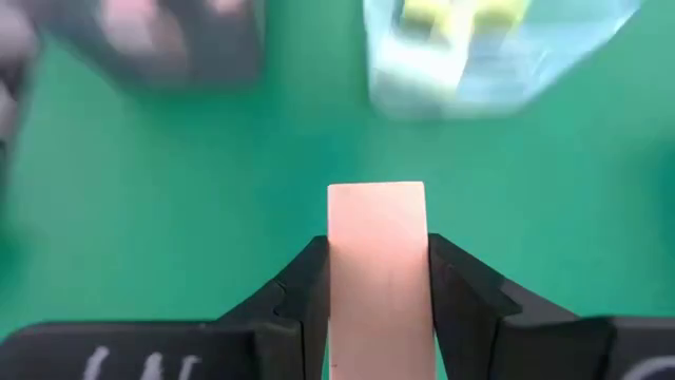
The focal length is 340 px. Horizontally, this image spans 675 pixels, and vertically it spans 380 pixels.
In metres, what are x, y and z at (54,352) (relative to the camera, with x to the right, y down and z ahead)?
(-0.030, 0.017, 0.036)

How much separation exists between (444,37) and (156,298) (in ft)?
0.869

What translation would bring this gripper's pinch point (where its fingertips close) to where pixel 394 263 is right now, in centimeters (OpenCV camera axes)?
(0.5, 0.1, -1.3)

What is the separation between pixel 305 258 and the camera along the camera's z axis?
87mm

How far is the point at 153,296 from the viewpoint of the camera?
0.719 feet

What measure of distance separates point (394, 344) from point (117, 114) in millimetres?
265

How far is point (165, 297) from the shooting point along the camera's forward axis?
8.61 inches

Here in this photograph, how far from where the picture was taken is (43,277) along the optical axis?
0.738 ft

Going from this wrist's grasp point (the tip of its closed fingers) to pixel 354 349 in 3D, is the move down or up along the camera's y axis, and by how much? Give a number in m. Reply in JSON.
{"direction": "down", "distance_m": 0.024}

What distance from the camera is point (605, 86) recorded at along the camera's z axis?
9.75 inches

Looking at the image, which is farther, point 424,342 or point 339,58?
point 339,58

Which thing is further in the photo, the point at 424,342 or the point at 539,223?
the point at 539,223

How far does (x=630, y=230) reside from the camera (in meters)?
0.220

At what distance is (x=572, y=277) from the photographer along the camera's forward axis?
0.700ft

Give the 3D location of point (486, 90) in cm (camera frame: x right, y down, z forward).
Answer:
(10.9, -7.6, 25.1)

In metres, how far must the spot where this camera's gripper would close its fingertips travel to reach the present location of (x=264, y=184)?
0.144

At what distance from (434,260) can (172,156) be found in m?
0.217

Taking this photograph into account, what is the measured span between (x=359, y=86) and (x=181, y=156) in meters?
0.139

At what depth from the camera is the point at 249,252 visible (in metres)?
0.225

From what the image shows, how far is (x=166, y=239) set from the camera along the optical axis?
0.751ft

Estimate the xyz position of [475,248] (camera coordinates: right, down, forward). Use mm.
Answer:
(88, 36, 220)

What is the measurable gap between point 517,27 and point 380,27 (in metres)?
0.107

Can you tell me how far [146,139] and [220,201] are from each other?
76 millimetres

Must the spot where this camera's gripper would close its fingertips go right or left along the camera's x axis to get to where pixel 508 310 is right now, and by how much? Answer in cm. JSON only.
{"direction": "right", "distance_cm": 2.0}
